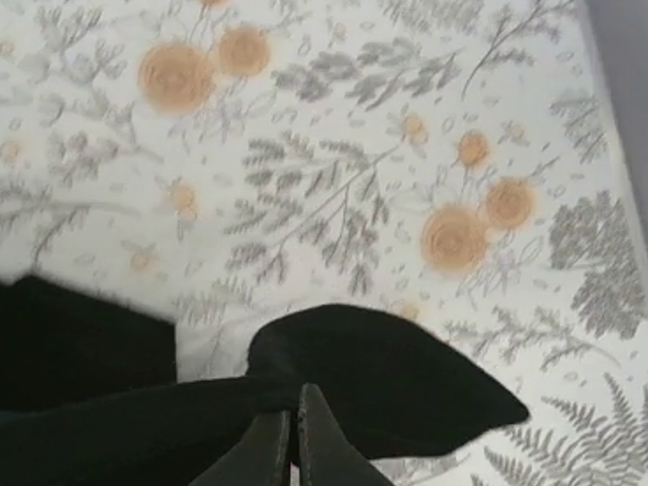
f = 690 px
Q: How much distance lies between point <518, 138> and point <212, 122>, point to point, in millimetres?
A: about 181 mm
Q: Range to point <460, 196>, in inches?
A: about 16 in
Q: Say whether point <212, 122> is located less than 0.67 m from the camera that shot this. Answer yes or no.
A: yes
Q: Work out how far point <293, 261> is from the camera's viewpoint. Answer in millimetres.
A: about 392 mm
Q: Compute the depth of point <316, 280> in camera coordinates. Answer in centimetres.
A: about 39 cm
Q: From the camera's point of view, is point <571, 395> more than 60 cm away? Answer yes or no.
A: no
